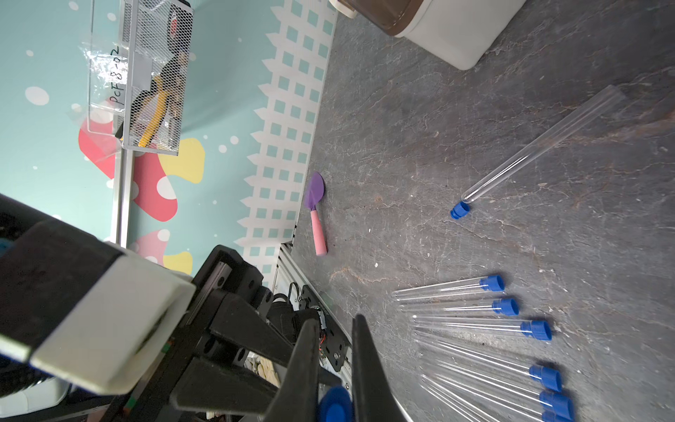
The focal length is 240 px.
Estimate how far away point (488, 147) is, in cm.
28.1
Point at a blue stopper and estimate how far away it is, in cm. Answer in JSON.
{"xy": [547, 375], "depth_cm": 21.4}
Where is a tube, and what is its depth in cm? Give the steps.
Location: (481, 326)
Edge pixels: (412, 318), (550, 331)
Size in pixels = √((550 − 412)² + (331 − 318)²) = 139 px
Physical size ≈ 15.8 cm
Distance from the camera = focal length × physical size ÷ size in pixels = 240 × 15.8 ÷ 139 = 27.3 cm
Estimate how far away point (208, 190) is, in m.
0.638
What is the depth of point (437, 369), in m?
0.309
